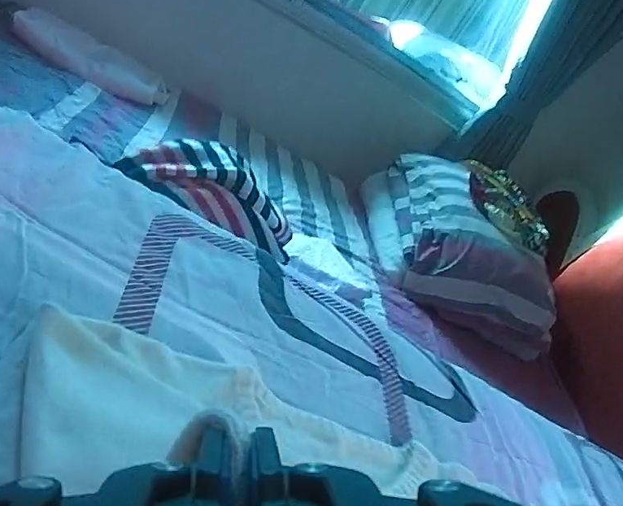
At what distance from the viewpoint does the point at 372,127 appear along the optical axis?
2111mm

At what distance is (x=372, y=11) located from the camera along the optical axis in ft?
6.666

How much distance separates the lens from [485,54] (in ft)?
7.068

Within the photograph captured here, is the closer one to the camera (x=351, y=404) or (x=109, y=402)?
(x=109, y=402)

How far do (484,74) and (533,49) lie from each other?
0.268 m

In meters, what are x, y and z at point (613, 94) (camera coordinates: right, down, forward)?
(1.191, -0.628, 2.109)

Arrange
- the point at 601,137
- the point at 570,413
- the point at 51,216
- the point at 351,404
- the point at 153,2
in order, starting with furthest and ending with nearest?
the point at 601,137
the point at 153,2
the point at 570,413
the point at 351,404
the point at 51,216

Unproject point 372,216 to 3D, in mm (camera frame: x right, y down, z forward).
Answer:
(187, -112, 1864)

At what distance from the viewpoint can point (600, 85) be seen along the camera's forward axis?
208.3 centimetres

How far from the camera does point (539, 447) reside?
2.038 ft

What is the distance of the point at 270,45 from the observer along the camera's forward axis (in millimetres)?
1934

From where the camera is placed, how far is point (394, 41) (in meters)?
2.081

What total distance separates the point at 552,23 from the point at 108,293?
1.980 meters

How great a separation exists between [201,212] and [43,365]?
69.0 centimetres

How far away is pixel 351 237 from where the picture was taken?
1682 millimetres

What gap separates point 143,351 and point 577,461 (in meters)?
0.563

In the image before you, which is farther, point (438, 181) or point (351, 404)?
point (438, 181)
